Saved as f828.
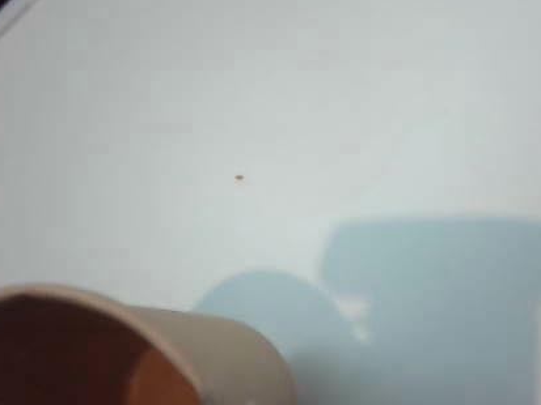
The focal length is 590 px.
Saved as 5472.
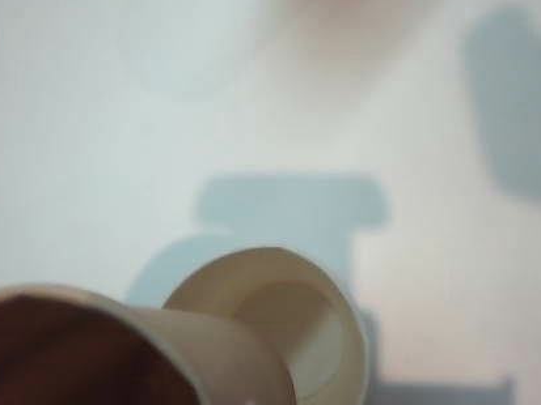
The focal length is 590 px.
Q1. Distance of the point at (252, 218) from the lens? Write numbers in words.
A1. eleven inches

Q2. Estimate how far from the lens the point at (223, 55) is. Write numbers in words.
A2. twelve inches

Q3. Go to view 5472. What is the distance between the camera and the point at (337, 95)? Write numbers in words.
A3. eleven inches

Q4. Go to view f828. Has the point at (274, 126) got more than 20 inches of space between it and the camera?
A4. no

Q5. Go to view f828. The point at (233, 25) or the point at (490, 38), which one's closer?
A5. the point at (490, 38)

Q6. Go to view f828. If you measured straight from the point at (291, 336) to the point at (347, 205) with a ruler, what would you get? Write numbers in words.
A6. two inches

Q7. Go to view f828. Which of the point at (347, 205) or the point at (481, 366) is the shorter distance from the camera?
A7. the point at (481, 366)

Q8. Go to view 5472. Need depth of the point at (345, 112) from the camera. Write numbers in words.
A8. eleven inches

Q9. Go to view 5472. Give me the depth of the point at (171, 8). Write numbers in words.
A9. twelve inches

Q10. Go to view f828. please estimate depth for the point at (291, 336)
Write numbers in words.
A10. eight inches

